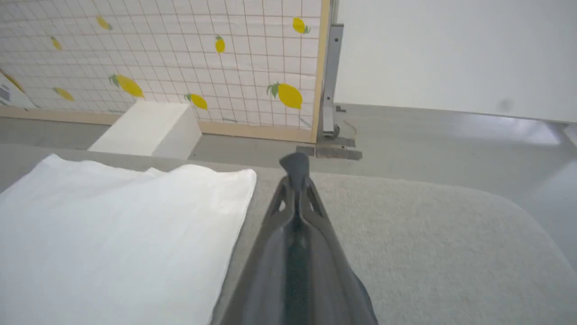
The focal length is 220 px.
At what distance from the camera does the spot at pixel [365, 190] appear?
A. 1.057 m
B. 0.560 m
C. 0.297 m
C.
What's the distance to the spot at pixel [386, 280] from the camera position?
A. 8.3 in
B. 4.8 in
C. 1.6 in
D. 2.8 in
A.
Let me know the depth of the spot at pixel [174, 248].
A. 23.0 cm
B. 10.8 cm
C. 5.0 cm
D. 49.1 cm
A.
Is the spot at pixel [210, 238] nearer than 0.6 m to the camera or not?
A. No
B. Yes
B.
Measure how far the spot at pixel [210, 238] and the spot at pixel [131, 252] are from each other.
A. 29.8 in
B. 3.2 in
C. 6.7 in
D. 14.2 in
B.
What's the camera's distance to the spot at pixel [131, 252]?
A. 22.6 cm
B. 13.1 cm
A.
